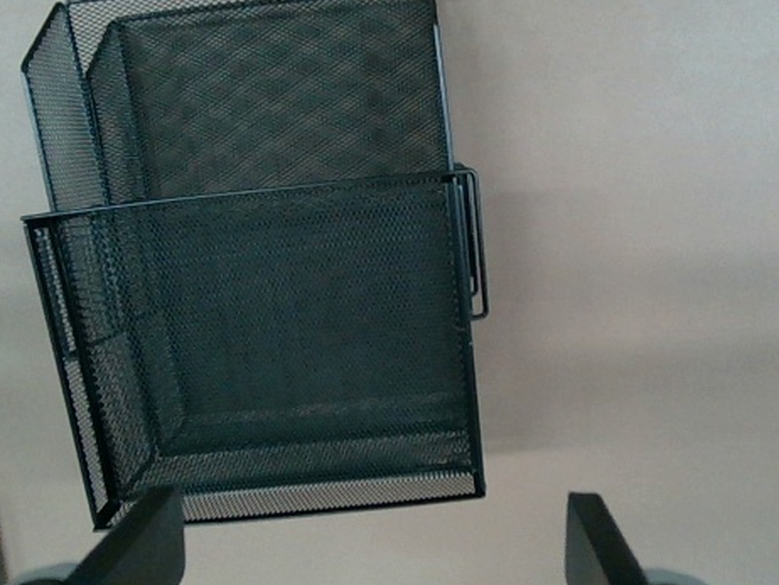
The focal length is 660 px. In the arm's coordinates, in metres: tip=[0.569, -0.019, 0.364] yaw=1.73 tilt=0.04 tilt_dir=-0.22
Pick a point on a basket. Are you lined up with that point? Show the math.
Basket: at (270, 302)
Spot straight below the gripper: (413, 274)
Offset right in the image ≈ -0.116 m
Offset up in the image ≈ -0.021 m
Image right, in the arm's axes = (cos(yaw), sin(yaw)) = (cos(1.73), sin(1.73)) = (-0.159, 0.987)
Image up, in the arm's axes = (-sin(yaw), cos(yaw)) = (-0.987, -0.159)
Move = offset right × image right + offset up × image up = -0.116 × (-0.159, 0.987) + (-0.021) × (-0.987, -0.159) = (0.039, -0.111) m
Target = tip + move = (0.569, -0.019) + (0.039, -0.111) = (0.608, -0.130) m
Length of the move = √(0.039² + (-0.111)²) = 0.118 m
Lined up (within 0.02 m)? 0.118 ≥ 0.02, so no
